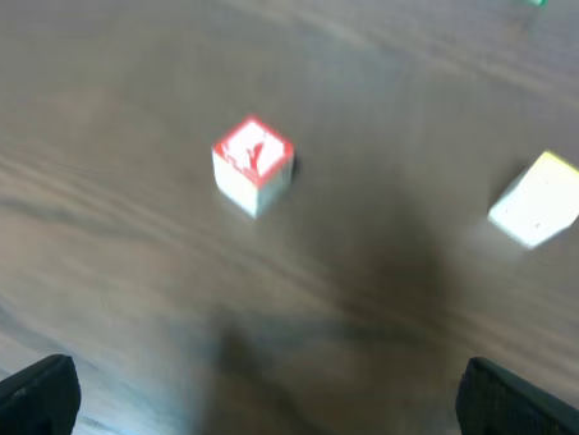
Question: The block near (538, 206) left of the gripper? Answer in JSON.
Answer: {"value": false}

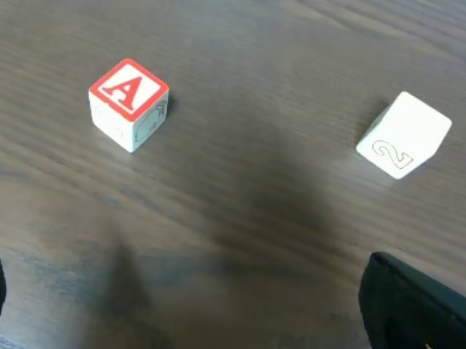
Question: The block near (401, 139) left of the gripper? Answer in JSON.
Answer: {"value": false}

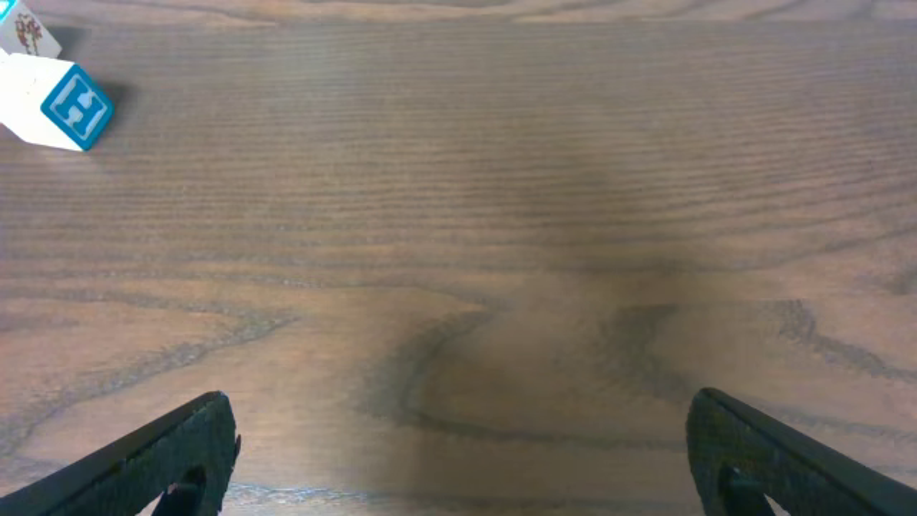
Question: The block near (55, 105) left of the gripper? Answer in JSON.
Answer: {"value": true}

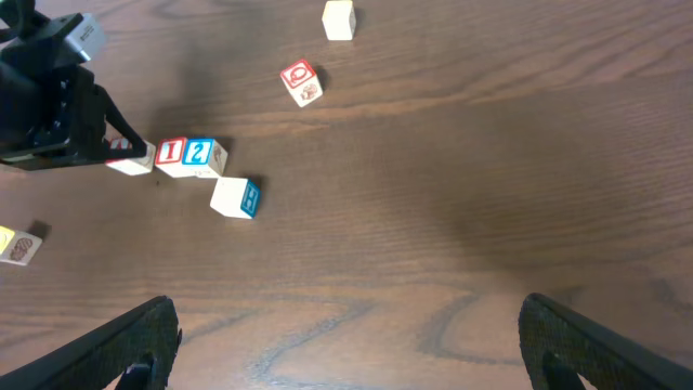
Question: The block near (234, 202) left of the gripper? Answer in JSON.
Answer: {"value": true}

